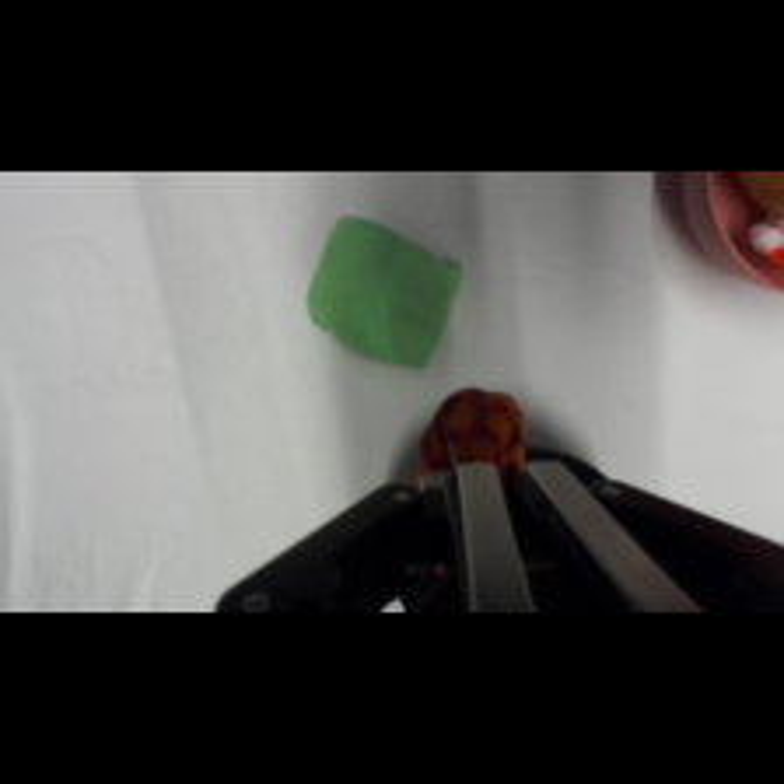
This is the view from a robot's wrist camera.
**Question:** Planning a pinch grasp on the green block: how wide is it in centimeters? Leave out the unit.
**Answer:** 9.8

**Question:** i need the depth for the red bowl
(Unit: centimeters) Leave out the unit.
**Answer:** 24.4

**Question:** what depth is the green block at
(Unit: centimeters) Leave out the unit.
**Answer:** 28.9

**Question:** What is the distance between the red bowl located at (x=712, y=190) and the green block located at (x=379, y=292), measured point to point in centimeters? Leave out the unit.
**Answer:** 20.4

